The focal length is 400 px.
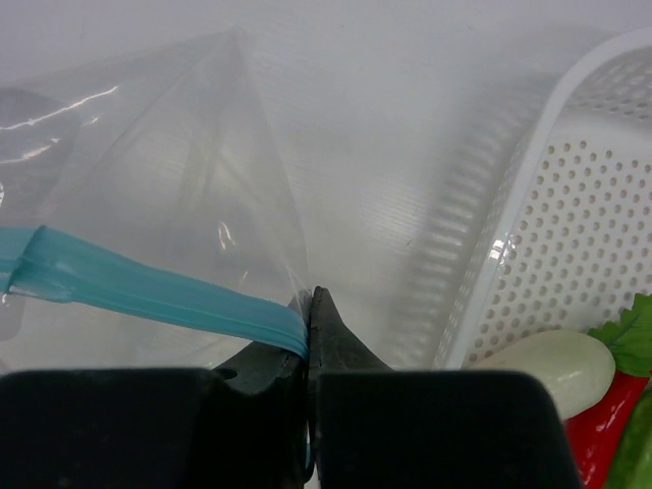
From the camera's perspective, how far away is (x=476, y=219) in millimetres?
301

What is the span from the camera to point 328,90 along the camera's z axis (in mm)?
295

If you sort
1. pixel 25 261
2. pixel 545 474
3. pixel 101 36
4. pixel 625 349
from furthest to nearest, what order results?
pixel 101 36 → pixel 625 349 → pixel 25 261 → pixel 545 474

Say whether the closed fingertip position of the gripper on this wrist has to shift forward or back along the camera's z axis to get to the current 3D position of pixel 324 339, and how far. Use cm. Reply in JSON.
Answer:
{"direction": "back", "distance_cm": 5.4}

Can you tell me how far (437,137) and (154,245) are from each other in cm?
22.6

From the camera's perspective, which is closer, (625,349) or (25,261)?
(25,261)

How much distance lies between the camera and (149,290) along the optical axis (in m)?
0.097

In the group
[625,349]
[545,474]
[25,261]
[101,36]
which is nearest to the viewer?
[545,474]

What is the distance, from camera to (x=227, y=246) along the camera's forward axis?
300 mm

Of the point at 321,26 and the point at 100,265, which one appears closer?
the point at 100,265

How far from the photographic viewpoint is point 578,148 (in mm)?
296

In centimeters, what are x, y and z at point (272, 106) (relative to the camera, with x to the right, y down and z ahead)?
(-4.1, -10.3, 29.5)

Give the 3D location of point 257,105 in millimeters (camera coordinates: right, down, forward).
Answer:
(-52, -104, 295)

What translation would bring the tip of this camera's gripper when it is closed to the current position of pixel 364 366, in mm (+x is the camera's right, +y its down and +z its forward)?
(12, 4, -69)

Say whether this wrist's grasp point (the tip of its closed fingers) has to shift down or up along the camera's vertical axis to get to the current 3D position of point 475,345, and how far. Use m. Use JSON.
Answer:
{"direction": "down", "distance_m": 0.055}

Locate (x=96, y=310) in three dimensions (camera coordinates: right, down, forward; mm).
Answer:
(-175, 48, 302)

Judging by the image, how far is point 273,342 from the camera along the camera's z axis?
0.094 m

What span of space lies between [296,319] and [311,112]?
0.220 m

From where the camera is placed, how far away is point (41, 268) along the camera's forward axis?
88 mm

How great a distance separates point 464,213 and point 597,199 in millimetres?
101

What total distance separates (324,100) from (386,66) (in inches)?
2.04

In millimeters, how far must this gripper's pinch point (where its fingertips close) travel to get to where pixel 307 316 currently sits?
36

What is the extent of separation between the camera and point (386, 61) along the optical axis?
294 millimetres

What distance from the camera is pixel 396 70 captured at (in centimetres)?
29.4

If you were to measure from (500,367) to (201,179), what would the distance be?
250 mm

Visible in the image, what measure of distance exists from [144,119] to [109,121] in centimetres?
2.6

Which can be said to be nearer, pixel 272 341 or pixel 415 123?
pixel 272 341
